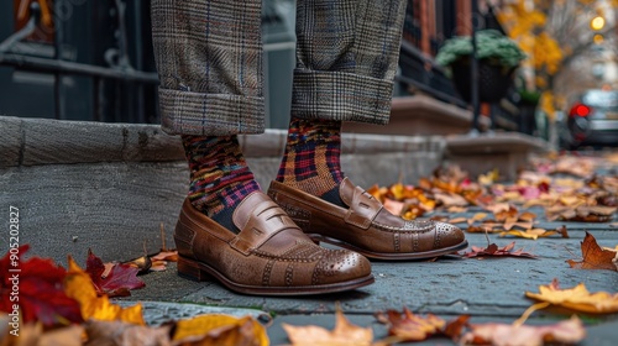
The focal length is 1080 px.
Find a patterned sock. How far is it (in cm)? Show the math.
Position in the image: (218, 177)
Edge pixels: (208, 136), (232, 231)
Apparent span = sqrt((232 - 208)^2 + (231 - 136)^2) = 98 px
Real span ≈ 13.3 cm
Distance = focal length * real span / apparent span = 1080 * 13.3 / 98 = 146.6 cm
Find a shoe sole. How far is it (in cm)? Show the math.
Position in the image: (208, 272)
Edge pixels: (178, 272), (371, 282)
Apparent span = sqrt((371 - 178)^2 + (282 - 272)^2) = 193 px
Real span ≈ 26.5 cm
Distance = focal length * real span / apparent span = 1080 * 26.5 / 193 = 148.3 cm
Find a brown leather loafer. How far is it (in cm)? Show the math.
Position in the image: (263, 253)
Edge pixels: (174, 234), (372, 278)
Apparent span = sqrt((372 - 174)^2 + (278 - 234)^2) = 203 px
Real span ≈ 26.5 cm
Distance = focal length * real span / apparent span = 1080 * 26.5 / 203 = 141.0 cm
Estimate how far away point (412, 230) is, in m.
1.545
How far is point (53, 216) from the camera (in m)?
1.484
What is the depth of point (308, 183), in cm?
156.8
